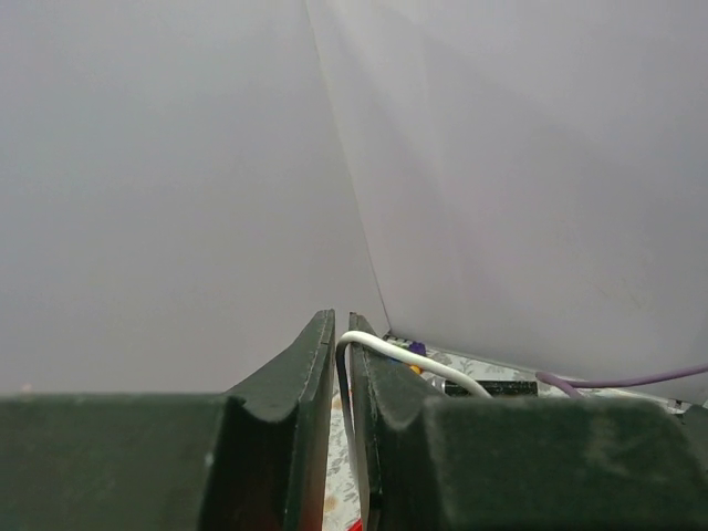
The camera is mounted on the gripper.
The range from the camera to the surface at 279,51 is 869 millimetres.
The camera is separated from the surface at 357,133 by 974 millimetres.
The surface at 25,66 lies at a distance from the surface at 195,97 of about 243 millimetres.
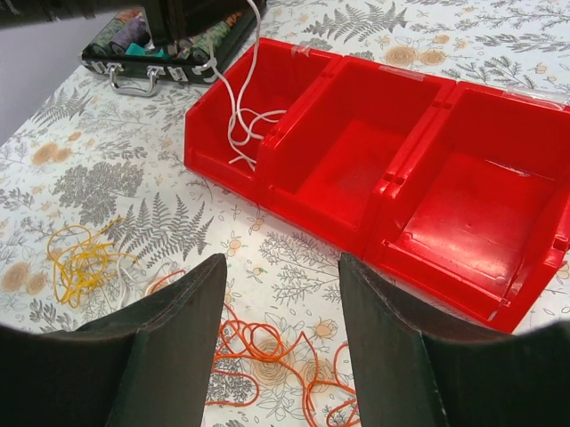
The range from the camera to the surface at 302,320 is 320 millimetres.
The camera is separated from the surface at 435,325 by 74 millimetres.
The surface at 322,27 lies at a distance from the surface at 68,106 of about 462 millimetres.
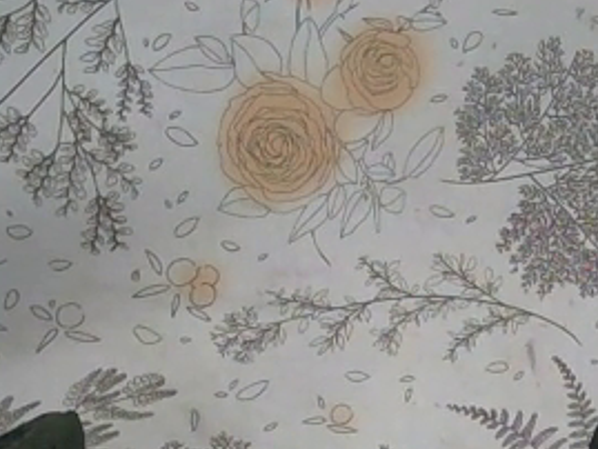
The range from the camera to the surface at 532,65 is 301 millimetres.
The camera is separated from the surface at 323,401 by 291 millimetres.
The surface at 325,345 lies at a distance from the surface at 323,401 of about 19 millimetres.
